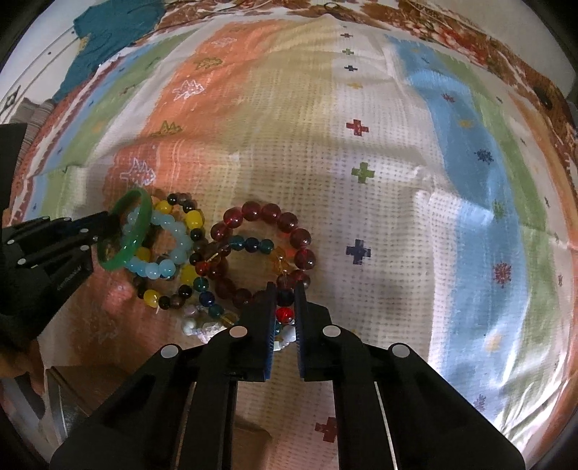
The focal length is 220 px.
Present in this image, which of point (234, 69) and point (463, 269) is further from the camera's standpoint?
point (234, 69)

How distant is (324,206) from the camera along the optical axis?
5.75 inches

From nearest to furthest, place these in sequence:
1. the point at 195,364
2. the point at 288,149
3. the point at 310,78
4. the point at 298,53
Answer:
the point at 195,364
the point at 288,149
the point at 310,78
the point at 298,53

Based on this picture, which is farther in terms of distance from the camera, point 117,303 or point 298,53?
point 298,53

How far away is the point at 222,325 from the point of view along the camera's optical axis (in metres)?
0.121

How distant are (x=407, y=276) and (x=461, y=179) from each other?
0.353 feet

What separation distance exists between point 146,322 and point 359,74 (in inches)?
12.60

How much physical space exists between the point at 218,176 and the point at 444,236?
0.174 m

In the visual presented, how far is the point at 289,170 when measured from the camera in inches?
6.10

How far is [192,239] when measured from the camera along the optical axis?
147 millimetres

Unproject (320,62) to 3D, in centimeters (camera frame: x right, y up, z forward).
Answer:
(4.0, 21.2, 20.9)

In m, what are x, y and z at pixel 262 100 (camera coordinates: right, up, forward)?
(-0.025, 0.131, 0.186)

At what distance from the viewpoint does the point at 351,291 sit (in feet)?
0.422

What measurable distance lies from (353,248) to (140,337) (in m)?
0.165

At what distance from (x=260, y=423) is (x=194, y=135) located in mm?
233

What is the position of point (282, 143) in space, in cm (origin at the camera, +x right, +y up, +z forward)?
(-0.5, 7.1, 15.9)

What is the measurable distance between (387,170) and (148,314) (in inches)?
7.97

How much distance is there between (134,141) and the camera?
0.182m

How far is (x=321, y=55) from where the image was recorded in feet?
0.705

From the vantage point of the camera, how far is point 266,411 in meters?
0.108

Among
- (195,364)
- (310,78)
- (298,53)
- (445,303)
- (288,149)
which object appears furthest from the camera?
(298,53)

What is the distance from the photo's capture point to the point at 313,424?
10.0cm

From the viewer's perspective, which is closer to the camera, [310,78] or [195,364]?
[195,364]
